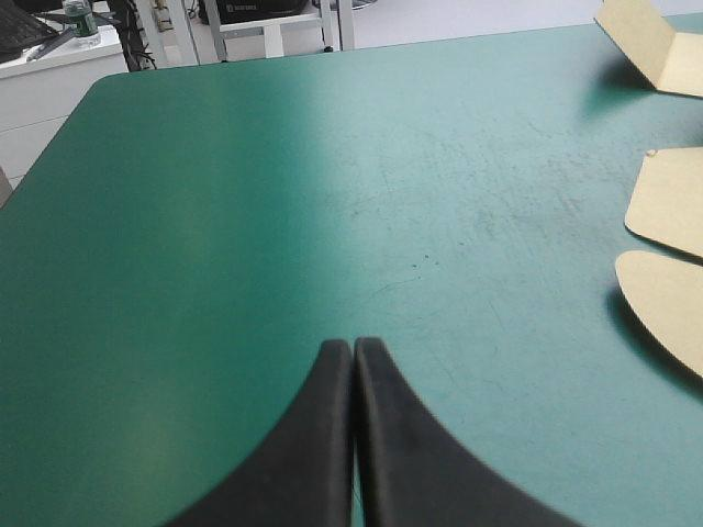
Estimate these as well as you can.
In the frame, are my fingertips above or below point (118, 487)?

above

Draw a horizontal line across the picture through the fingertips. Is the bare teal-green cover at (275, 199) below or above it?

above

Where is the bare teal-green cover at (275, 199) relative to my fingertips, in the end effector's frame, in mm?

61 mm left; 65 mm down; 351 mm forward

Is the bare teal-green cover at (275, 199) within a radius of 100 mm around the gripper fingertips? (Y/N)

N

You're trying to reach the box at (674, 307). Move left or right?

right

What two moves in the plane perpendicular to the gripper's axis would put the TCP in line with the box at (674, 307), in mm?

204 mm right; 90 mm down

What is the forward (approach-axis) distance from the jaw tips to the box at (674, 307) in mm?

about 200 mm

